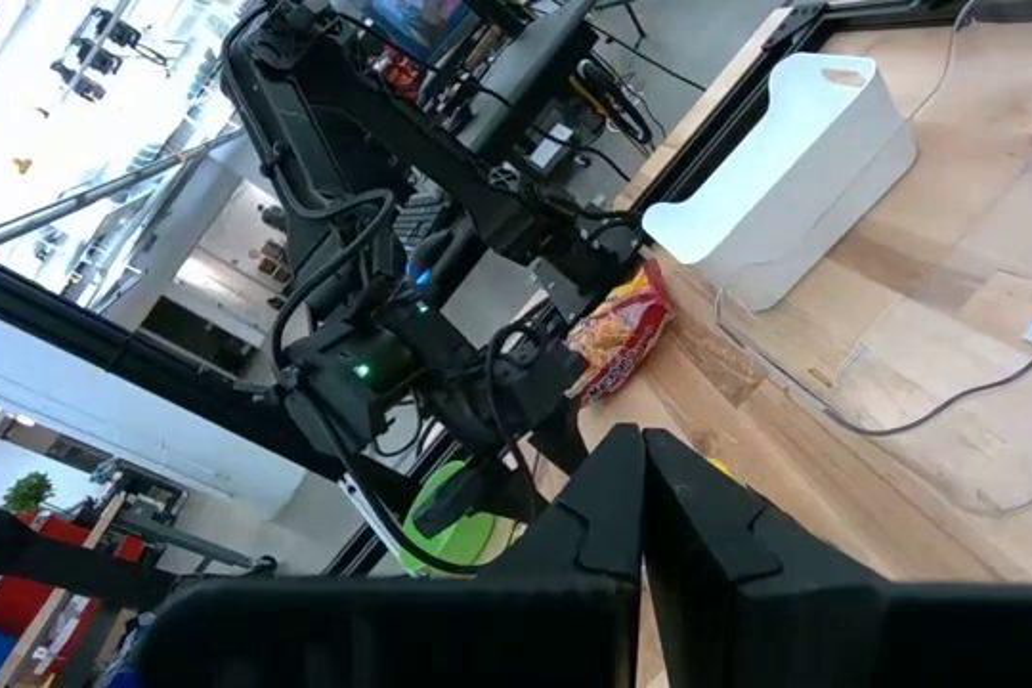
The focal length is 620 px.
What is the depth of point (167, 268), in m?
4.128
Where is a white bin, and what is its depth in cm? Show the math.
Pixel: (799, 180)
Edge pixels: (702, 274), (880, 74)
Span in the image = sqrt((880 - 702)^2 + (274 - 74)^2) = 268 px
Physical span ≈ 18.0 cm
Distance = focal length * physical span / span in the image = 620 * 18.0 / 268 = 41.6 cm
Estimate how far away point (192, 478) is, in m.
3.951
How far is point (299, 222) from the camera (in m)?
0.439
